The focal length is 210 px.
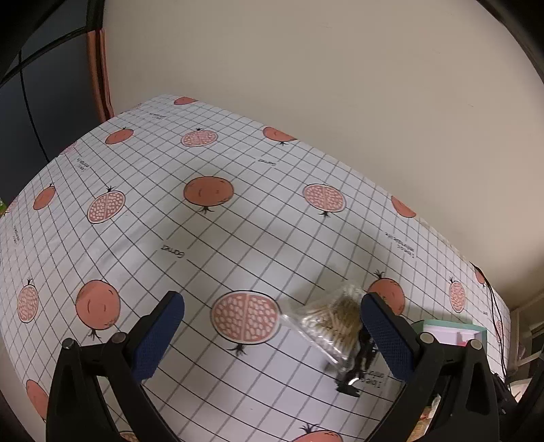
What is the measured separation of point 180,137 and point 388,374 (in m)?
0.507

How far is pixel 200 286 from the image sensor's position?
0.212 metres

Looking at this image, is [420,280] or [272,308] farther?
[420,280]

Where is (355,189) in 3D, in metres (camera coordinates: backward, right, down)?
(-0.348, 0.151, -0.079)

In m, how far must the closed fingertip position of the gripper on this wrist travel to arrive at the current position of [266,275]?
0.103

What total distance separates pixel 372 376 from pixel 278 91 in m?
0.529

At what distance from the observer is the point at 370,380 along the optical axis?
17.9cm

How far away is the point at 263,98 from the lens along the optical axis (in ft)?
1.327

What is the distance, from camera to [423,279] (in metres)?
0.270

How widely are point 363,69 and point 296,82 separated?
0.145 m

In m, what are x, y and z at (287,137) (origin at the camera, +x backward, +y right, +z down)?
(-0.392, 0.034, -0.195)

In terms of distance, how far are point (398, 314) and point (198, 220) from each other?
0.296 metres

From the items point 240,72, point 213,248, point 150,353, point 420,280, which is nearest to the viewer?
point 150,353

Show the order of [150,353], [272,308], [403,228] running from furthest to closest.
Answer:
[403,228], [272,308], [150,353]

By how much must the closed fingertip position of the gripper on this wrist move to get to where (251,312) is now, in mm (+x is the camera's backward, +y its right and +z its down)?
(-77, -20, 47)

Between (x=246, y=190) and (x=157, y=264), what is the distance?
0.161m

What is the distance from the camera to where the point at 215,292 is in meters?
0.211

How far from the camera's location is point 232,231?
10.09 inches

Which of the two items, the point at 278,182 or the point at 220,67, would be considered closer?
the point at 278,182

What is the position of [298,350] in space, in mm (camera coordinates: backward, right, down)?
(-192, 28, 121)

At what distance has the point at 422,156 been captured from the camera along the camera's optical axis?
312 mm

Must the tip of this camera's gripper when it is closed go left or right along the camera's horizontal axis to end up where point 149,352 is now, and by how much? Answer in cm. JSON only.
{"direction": "left", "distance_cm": 4.9}

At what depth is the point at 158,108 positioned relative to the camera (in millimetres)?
410

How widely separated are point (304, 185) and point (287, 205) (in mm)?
55

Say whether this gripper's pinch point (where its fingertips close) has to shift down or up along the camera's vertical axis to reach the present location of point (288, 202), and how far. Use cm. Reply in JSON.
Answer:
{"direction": "up", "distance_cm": 8.0}

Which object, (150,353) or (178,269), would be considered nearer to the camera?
(150,353)

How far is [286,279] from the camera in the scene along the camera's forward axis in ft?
0.771
